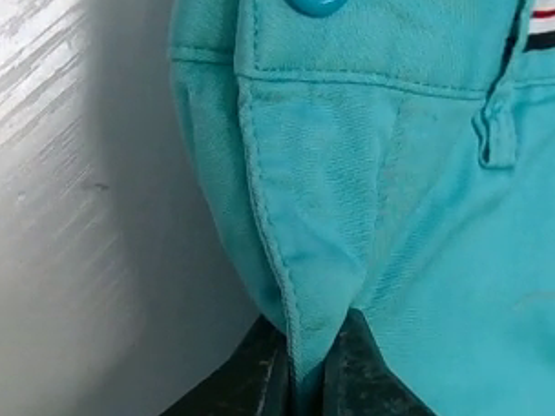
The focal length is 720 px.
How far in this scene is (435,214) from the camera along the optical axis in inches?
6.75

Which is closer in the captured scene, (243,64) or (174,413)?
(174,413)

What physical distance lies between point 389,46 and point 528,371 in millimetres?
94

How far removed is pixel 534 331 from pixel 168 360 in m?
0.094

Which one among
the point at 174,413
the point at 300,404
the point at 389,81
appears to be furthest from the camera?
the point at 389,81

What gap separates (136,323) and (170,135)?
0.042 m

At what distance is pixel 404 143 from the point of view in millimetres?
159

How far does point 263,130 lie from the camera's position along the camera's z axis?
138mm

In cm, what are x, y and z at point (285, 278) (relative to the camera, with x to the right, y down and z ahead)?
(0.2, 1.3, 13.1)

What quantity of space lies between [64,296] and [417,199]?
80 millimetres

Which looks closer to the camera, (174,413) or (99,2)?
(174,413)

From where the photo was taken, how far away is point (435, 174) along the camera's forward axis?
0.167 metres

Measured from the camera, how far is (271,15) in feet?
0.451

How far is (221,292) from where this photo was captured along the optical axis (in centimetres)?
16.8

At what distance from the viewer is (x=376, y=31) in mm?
151

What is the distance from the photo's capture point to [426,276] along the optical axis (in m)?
0.170

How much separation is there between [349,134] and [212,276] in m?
0.047

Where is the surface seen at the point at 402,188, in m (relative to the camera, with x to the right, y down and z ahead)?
(0.028, -0.004, 0.160)

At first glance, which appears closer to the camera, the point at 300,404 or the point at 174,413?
the point at 174,413

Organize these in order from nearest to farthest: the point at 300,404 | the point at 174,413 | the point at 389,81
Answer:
the point at 174,413
the point at 300,404
the point at 389,81

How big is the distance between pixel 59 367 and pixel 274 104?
2.76 inches

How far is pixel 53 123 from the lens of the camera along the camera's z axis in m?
0.152

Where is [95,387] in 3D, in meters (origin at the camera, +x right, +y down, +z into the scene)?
(-0.038, 0.038, 0.154)
